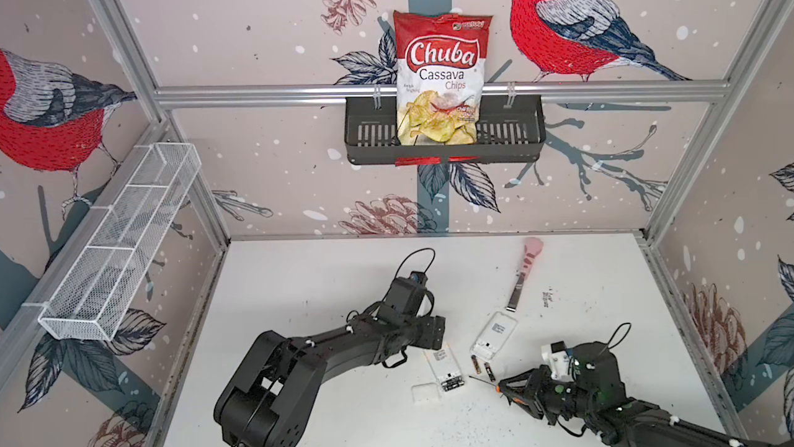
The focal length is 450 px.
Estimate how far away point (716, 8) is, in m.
0.852
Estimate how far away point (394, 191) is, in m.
1.183
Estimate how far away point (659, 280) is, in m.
1.163
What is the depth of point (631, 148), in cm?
108.5
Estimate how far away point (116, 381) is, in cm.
85.2
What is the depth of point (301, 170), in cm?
112.9
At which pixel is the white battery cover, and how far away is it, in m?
(427, 392), 0.938 m
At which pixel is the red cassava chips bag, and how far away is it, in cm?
(441, 61), 84.3 cm
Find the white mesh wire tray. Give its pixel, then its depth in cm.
(85, 307), 70.2 cm
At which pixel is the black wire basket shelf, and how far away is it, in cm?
(513, 128), 96.5 cm
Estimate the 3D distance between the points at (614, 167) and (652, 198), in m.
0.169
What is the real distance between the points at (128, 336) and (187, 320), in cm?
23.4
